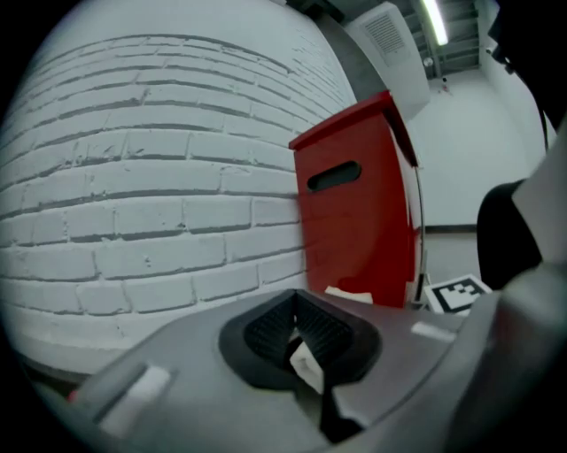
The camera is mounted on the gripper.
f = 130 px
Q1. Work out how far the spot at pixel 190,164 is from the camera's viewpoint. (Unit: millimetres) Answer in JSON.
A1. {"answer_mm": 190}

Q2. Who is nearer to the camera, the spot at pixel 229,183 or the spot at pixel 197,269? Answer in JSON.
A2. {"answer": "spot at pixel 197,269"}

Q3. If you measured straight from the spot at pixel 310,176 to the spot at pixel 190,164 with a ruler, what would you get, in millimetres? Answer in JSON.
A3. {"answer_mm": 213}

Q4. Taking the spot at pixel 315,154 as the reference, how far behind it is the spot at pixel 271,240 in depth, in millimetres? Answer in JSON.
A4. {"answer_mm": 66}

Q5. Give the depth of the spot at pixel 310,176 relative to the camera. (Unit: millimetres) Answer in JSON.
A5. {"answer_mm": 231}

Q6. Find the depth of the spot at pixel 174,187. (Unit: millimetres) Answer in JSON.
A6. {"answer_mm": 176}

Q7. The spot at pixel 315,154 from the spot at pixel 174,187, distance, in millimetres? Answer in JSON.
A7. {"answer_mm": 245}

